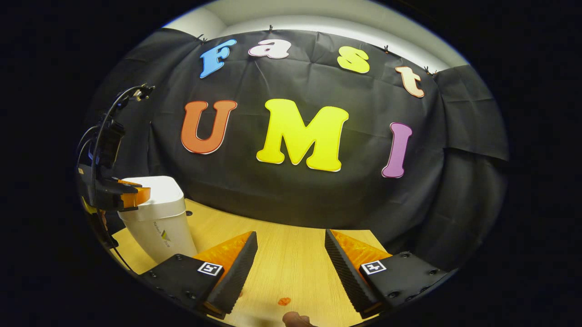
Q1. Estimate the camera's range to the bare wooden table located at (291,263).
A1. 41.6 cm

Q2. what depth is point (237,88) at
A2. 57.9 cm

Q3. Can you tell how far point (407,200) is from the camera?
A3. 61.5 cm

Q4. What distance is point (316,183) from the camera at?
A4. 61.4 cm

Q5. What's the as-the-crow-flies distance from point (403,151) to point (407,200)?
A5. 32.0 cm

Q6. From the camera, how far is point (372,84)?
A6. 56.4 cm

Q7. distance camera point (221,100)
A7. 59.0 cm

Q8. What is the depth value of point (280,110)?
A8. 57.9 cm

